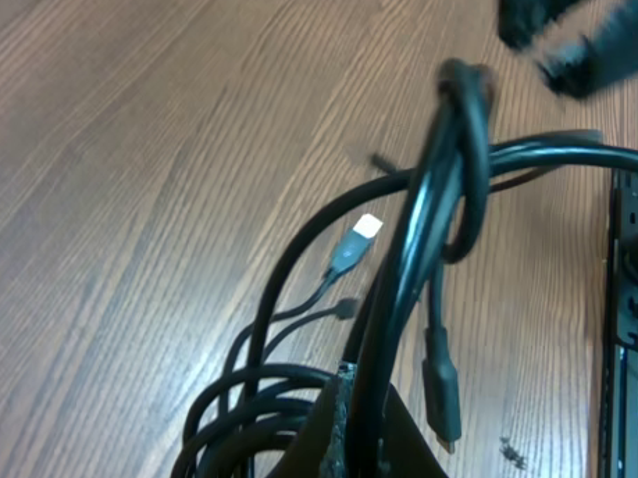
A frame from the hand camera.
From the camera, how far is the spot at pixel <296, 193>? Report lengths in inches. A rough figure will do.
~19 in.
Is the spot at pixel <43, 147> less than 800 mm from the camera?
Yes.
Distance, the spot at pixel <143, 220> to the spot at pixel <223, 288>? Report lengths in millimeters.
~106 mm.
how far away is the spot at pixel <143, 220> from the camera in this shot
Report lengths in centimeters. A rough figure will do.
~46 cm.
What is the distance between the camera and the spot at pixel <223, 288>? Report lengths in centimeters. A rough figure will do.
~43 cm.
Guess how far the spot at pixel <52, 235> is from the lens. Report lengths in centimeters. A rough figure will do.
~44 cm.
